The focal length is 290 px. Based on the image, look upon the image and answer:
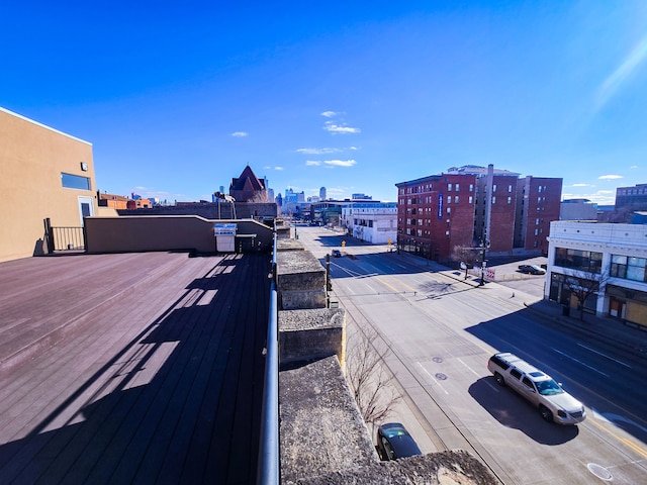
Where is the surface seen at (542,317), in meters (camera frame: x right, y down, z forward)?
(17.14, 5.90, 22.45)

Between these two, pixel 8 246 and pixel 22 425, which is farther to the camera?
pixel 8 246

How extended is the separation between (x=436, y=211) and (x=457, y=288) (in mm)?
19227

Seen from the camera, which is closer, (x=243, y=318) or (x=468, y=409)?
(x=243, y=318)

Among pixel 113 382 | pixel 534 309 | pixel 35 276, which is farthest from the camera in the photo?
pixel 534 309

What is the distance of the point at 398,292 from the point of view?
2911cm

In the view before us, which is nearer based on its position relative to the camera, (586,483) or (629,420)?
(586,483)

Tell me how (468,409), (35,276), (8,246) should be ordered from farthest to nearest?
1. (468,409)
2. (8,246)
3. (35,276)

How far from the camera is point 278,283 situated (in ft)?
12.8

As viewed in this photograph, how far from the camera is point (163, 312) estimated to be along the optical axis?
5.46 metres

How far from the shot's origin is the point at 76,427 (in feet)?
8.57

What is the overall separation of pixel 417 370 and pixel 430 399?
7.36ft

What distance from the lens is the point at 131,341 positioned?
14.0 feet

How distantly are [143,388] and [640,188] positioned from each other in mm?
117942

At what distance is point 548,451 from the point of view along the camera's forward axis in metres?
10.0

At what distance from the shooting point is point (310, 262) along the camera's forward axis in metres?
4.76

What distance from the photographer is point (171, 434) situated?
2590mm

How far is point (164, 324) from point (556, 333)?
954 inches

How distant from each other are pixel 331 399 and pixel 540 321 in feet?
84.9

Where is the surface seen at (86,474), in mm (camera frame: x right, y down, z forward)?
(-1809, 1770, 2188)

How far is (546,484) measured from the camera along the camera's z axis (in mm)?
8742

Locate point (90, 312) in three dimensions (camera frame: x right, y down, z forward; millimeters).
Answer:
(-4013, 1210, 4938)

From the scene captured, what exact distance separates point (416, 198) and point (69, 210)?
49547 millimetres
